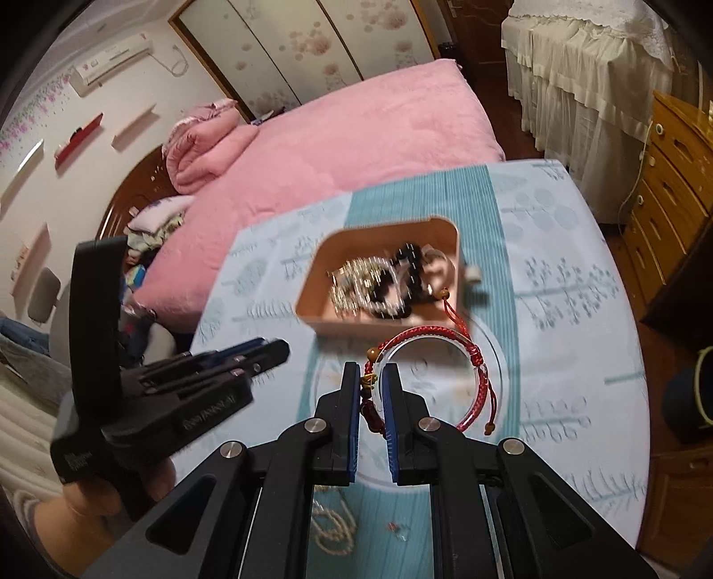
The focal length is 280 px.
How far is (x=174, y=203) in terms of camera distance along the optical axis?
4.375ft

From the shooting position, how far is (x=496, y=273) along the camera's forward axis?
0.910 ft

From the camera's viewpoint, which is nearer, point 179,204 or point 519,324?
point 519,324

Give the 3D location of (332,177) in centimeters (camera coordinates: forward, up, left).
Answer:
(77.0, 39.7, 11.1)

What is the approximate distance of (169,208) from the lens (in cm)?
129.9

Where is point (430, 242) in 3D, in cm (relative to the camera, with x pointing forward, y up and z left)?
(31.3, 7.6, -7.3)

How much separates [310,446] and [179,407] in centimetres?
6.7

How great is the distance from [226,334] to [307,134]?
114.1 cm

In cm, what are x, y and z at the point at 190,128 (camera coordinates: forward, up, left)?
(122.4, 116.9, 117.4)

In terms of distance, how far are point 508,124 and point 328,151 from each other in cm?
143.0

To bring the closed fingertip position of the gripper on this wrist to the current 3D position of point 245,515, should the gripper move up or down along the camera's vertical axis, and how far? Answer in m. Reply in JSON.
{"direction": "down", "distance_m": 0.022}

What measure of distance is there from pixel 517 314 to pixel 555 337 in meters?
0.05

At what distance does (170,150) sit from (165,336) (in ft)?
4.47

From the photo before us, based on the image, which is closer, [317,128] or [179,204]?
[317,128]

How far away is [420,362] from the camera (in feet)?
0.87

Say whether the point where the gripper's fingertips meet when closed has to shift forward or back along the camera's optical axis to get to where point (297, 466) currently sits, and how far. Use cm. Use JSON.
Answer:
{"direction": "back", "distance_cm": 6.7}

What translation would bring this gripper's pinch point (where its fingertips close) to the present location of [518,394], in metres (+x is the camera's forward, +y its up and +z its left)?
(0.082, -0.043, -0.134)

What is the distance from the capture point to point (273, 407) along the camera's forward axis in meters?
0.30

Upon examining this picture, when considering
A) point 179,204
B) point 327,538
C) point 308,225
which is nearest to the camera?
point 327,538

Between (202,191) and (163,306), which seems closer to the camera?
(163,306)

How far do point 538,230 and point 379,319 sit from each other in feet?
0.74

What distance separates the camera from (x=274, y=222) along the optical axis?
20.41 inches

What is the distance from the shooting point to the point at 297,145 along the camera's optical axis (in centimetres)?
108.6

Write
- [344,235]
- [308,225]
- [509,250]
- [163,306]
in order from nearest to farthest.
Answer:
[509,250] < [344,235] < [308,225] < [163,306]

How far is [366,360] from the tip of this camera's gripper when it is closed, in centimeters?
16.0

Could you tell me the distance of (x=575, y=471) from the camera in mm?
153

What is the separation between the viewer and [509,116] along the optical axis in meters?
1.47
